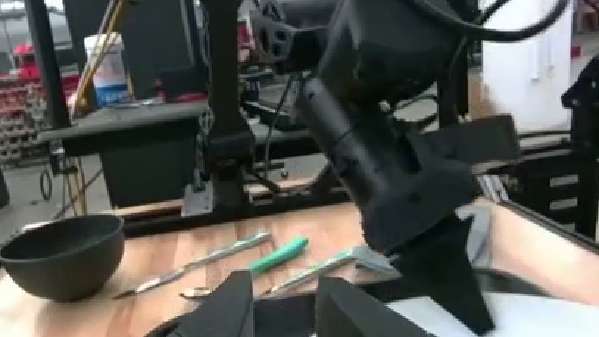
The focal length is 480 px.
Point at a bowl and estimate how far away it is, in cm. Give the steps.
Pixel: (62, 258)
Opposite edges: (8, 272), (122, 249)
Apparent size = sqrt((122 - 8)^2 + (272 - 249)^2) = 116 px
Physical size: about 13.2 cm
Distance from the camera = focal length * physical size / apparent size = 480 * 13.2 / 116 = 54.6 cm
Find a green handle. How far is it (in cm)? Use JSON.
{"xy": [293, 247], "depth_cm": 60.5}
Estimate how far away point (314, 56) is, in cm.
34.2
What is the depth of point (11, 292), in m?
0.650
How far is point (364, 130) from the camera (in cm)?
31.6
